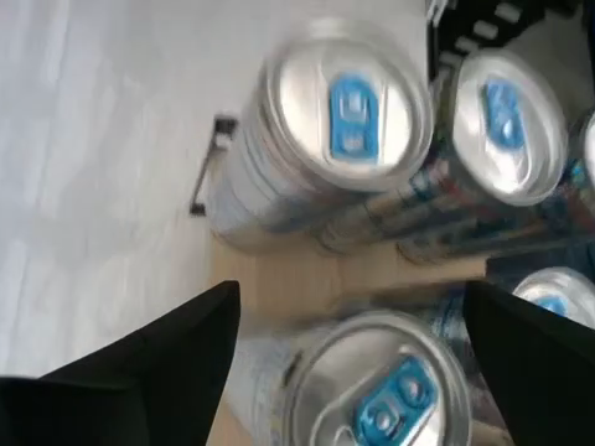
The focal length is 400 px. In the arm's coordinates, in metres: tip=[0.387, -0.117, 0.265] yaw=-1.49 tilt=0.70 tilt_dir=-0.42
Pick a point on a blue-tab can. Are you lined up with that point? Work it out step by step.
Blue-tab can: at (374, 380)
Spot straight below the gripper: (210, 318)
Offset right in the picture ≈ 0.003 m
Offset up in the picture ≈ -0.021 m
Picture right, in the arm's axes = (cos(yaw), sin(yaw)) = (cos(-1.49), sin(-1.49)) = (0.081, -0.997)
Picture up, in the arm's axes = (-sin(yaw), cos(yaw)) = (0.997, 0.081)
Move = offset right × picture right + offset up × picture up = 0.003 × (0.081, -0.997) + (-0.021) × (0.997, 0.081) = (-0.021, -0.005) m
New position = tip + move = (0.387, -0.117) + (-0.021, -0.005) = (0.366, -0.122) m
Distance to move = √((-0.021)² + (-0.005)²) = 0.022 m
Lined up (within 0.02 m)? 0.022 ≥ 0.02, so no
